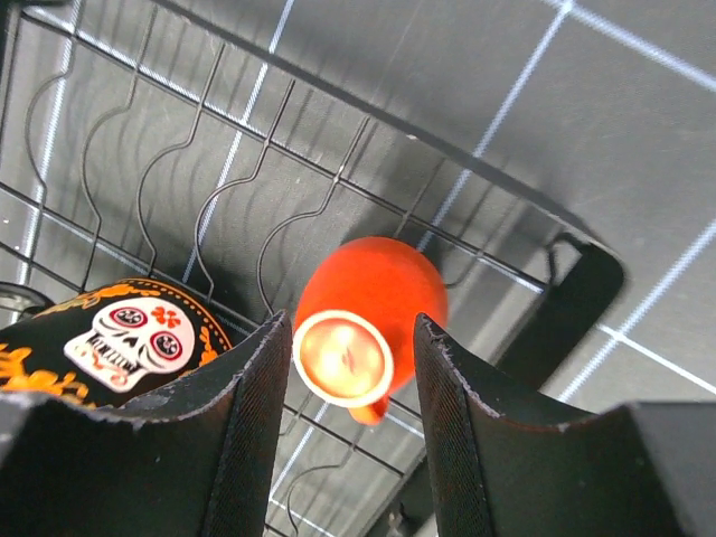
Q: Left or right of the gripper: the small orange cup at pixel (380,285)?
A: right
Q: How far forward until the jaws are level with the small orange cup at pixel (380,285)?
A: 0.7 in
